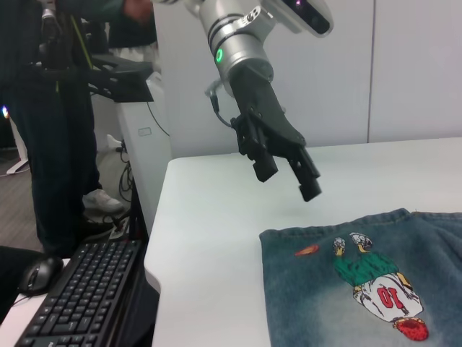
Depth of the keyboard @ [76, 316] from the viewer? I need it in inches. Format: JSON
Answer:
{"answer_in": 27.3}
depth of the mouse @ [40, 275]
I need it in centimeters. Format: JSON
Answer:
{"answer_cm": 79.1}
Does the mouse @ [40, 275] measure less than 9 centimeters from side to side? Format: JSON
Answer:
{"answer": true}
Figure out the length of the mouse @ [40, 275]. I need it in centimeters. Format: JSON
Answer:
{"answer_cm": 8.2}
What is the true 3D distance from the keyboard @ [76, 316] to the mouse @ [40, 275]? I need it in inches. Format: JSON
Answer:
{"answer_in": 5.7}
